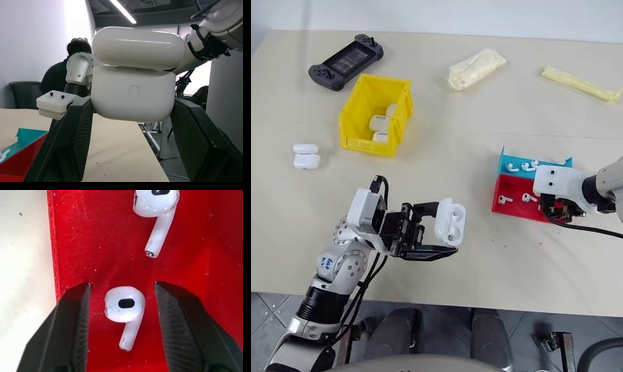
Question: Please tell me the depth of the tray @ (90, 216) as seen from the camera.
Answer: Around 111 mm

Question: Check which of the earbuds @ (124, 304) and the spot at pixel (203, 310) is farther from the camera.
Answer: The earbuds @ (124, 304)

Question: Estimate how far from the lens the spot at pixel (50, 232) is.
Answer: Around 110 mm

Question: How far are the tray @ (90, 216) and the earbuds @ (124, 304) from each other?
Answer: Around 45 mm

Question: How far from the camera would you say the spot at pixel (6, 257) is?
Answer: Around 111 mm

Question: What's the range from the camera to the spot at pixel (134, 251)?
Answer: Around 118 mm

Question: Which one is closer up, the spot at pixel (165, 263) or the spot at pixel (157, 288)?
Answer: The spot at pixel (157, 288)

